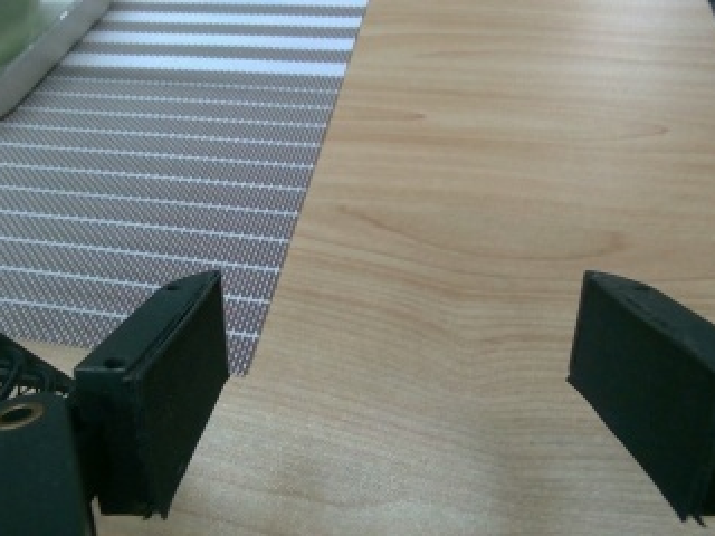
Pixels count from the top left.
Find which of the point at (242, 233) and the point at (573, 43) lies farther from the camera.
point at (573, 43)
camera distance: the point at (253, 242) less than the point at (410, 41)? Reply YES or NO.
YES.
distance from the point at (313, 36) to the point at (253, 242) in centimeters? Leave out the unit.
13.6
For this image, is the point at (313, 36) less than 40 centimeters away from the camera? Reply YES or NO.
YES.
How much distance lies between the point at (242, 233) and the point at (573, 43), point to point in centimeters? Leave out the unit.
18.6
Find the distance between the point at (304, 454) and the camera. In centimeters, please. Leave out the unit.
13.0
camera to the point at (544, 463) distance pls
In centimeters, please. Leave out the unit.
12.5
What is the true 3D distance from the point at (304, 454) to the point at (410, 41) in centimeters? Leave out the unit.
20.4
